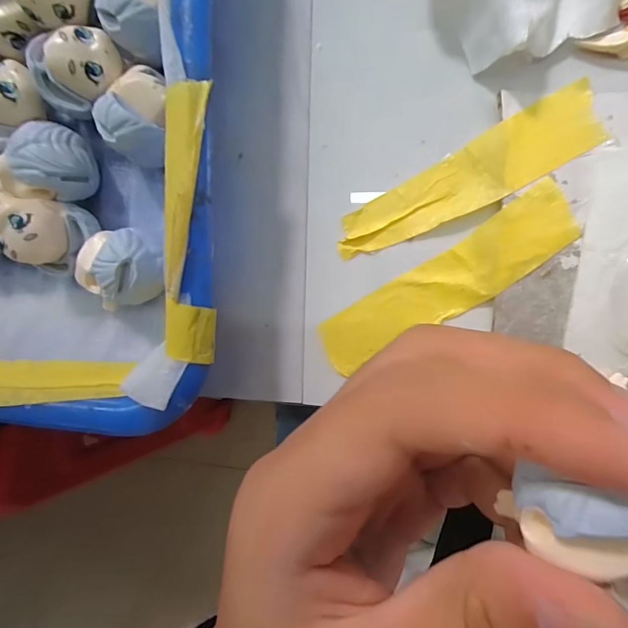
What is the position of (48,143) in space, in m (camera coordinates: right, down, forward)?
(-0.079, -0.052, 0.124)

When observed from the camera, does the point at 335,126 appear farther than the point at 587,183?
Yes

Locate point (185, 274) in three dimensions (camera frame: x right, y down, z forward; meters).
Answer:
(-0.033, -0.011, 0.107)

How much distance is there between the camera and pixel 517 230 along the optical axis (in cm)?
10.9

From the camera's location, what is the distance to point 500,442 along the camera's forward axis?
0.06 metres

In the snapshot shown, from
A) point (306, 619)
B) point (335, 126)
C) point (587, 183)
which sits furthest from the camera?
point (335, 126)

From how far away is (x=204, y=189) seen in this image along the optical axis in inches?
4.26

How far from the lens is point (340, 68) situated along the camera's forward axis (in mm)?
124

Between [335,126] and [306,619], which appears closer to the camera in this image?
[306,619]

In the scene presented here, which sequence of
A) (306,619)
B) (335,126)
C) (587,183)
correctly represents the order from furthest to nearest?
(335,126) > (587,183) > (306,619)

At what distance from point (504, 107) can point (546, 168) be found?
0.86 inches

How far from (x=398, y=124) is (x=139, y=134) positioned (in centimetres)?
7.8

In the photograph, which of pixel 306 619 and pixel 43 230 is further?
pixel 43 230

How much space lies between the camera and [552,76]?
0.11 metres

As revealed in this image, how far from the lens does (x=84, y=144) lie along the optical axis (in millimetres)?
132

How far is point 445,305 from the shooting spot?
0.12 meters

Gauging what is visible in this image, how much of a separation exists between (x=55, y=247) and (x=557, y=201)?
0.498 ft

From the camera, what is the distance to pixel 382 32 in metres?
0.12

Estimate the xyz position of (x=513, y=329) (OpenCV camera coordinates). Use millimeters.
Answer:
(61, 4, 113)

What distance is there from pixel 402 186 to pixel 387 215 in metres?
0.01

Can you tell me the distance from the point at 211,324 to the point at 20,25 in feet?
0.38

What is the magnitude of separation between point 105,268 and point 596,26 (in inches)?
6.10

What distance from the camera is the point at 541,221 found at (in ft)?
0.35
